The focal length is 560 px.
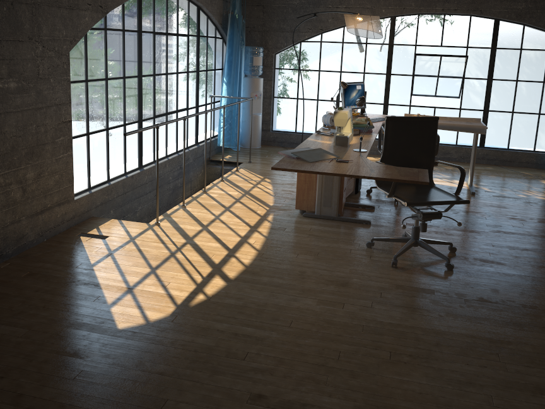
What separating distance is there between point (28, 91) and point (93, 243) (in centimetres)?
118

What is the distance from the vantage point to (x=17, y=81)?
143 inches

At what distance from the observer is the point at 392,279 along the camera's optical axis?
12.3 feet

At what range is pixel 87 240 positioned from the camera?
421cm

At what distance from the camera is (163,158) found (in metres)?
6.15

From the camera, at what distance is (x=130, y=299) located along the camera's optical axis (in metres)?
3.30

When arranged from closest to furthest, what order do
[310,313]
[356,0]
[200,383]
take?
[200,383] → [310,313] → [356,0]

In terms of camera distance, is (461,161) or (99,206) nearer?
(99,206)

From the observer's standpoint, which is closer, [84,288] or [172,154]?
[84,288]

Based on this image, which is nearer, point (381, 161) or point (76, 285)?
point (76, 285)

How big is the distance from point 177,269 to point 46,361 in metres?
1.21

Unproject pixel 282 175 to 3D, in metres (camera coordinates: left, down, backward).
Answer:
(-0.11, -0.34, -6.55)

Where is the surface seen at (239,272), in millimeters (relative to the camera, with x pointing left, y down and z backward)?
(221, 453, -3743)

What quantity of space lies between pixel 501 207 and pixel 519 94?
517 inches

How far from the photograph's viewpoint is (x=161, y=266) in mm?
3796

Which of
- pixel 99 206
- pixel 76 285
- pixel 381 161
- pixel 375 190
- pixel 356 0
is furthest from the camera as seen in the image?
pixel 356 0

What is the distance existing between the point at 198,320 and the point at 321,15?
230 inches

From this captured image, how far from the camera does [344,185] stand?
5.02 m

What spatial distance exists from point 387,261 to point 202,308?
1495 millimetres

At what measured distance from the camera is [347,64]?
2251 centimetres

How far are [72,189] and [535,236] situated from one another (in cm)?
385

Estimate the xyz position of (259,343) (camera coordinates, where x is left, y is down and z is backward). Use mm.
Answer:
(67, 705, -2892)

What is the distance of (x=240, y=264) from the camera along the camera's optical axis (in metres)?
3.89
